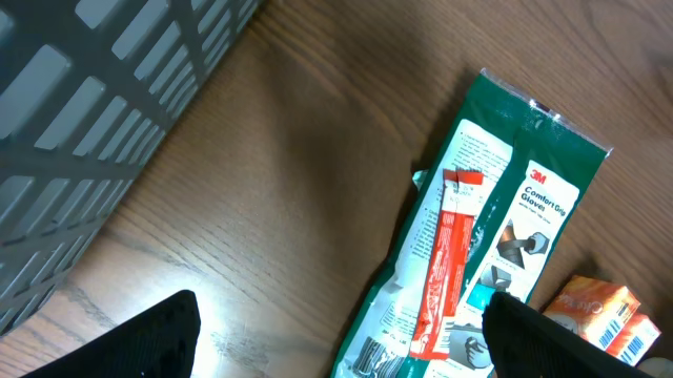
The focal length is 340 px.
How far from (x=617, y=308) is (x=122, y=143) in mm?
381

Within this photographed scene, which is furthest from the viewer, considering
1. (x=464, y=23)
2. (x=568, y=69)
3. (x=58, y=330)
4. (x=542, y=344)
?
(x=568, y=69)

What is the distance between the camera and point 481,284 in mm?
278

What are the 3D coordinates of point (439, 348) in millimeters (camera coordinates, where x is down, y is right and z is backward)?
(129, 81, -275)

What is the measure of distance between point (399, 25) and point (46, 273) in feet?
1.033

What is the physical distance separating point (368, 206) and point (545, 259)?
15.8cm

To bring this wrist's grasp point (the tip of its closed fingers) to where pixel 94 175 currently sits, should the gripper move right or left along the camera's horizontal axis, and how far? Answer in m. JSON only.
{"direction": "left", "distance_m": 0.116}

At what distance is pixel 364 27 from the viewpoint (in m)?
0.300

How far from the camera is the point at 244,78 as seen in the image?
0.275 m

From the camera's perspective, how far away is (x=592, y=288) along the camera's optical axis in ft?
1.001

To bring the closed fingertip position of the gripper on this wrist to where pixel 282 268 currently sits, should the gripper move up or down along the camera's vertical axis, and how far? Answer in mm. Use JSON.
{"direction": "down", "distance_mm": 30}

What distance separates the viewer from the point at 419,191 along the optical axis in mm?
279

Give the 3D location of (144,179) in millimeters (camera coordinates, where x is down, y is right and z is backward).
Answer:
(-8, -147, -256)

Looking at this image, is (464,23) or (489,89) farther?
(464,23)

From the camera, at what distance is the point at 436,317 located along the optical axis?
0.271 metres

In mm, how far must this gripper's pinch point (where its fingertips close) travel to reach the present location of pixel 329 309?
200

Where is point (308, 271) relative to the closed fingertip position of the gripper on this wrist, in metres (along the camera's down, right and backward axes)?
(0.034, -0.024, -0.185)

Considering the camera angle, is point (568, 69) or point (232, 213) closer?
point (232, 213)

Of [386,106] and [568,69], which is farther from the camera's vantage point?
[568,69]

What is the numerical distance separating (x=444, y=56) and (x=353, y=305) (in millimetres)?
239

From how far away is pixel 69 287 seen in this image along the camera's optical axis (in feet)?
0.796

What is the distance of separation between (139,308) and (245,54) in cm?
21.3

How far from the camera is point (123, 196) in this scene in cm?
25.2

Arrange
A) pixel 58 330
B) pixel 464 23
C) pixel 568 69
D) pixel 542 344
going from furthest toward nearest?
pixel 568 69 → pixel 464 23 → pixel 58 330 → pixel 542 344

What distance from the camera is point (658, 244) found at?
0.362 meters

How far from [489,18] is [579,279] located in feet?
0.874

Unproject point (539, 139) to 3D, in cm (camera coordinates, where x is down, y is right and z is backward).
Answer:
(-4.1, 16.5, -27.9)
